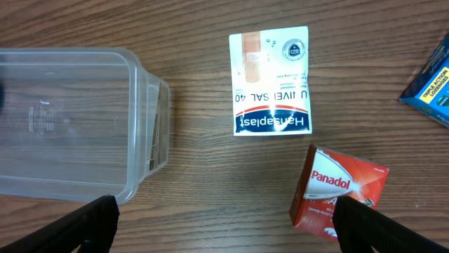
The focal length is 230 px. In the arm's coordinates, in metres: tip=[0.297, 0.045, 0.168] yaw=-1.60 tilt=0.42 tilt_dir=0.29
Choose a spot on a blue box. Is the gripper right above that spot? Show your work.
Blue box: at (424, 95)
Where the gripper would land: (244, 150)
Gap right in the image ≈ 0.170 m
Gap up in the image ≈ 0.060 m
Image right, in the arm's axes = (cos(yaw), sin(yaw)) = (cos(-1.60), sin(-1.60)) = (-0.029, -1.000)
Image up, in the arm's axes = (-sin(yaw), cos(yaw)) = (1.000, -0.029)
Move = gap right · image right + gap up · image up = 0.170 · (-0.029, -1.000) + 0.060 · (1.000, -0.029) = (0.055, -0.172) m
Goal = tip + move = (0.297, 0.045) + (0.055, -0.172) = (0.352, -0.127) m
Distance to move = √(0.055² + (-0.172)²) = 0.181 m
Lined up (within 0.02 m)? 0.181 ≥ 0.02, so no
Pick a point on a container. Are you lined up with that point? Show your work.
Container: at (85, 106)
Where the gripper would land: (244, 150)
Gap right in the image ≈ -0.216 m
Gap up in the image ≈ 0.054 m
Image right, in the arm's axes = (cos(yaw), sin(yaw)) = (cos(-1.60), sin(-1.60)) = (-0.029, -1.000)
Image up, in the arm's axes = (-sin(yaw), cos(yaw)) = (1.000, -0.029)
Move = gap right · image right + gap up · image up = -0.216 · (-0.029, -1.000) + 0.054 · (1.000, -0.029) = (0.060, 0.214) m
Goal = tip + move = (0.297, 0.045) + (0.060, 0.214) = (0.357, 0.259) m
Distance to move = √(0.060² + 0.214²) = 0.222 m
Lined up (within 0.02 m)? 0.222 ≥ 0.02, so no
